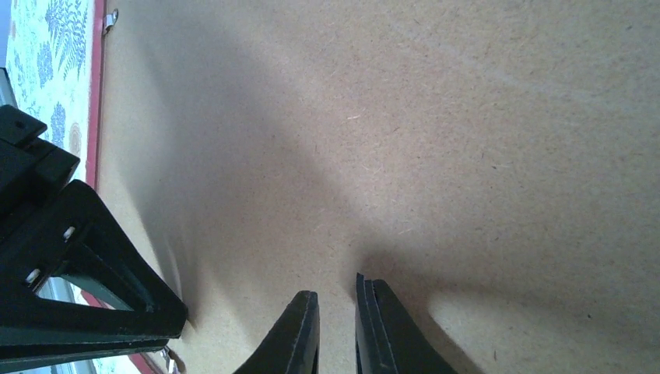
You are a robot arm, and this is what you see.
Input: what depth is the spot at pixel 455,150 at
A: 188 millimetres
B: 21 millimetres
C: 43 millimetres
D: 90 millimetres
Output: D
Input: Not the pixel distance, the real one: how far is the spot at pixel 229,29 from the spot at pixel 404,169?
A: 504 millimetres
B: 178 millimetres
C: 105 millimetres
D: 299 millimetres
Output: C
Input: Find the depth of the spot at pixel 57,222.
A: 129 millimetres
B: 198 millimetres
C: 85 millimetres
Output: A
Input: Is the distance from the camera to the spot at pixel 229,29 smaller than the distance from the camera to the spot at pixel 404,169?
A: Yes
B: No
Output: B
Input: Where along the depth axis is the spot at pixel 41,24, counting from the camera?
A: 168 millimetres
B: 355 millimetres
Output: B
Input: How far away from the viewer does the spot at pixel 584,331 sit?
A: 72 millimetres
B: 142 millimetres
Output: A
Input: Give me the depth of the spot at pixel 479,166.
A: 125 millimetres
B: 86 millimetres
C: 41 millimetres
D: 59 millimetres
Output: B
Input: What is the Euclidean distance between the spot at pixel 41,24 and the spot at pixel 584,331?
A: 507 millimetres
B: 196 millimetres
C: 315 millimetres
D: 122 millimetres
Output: A
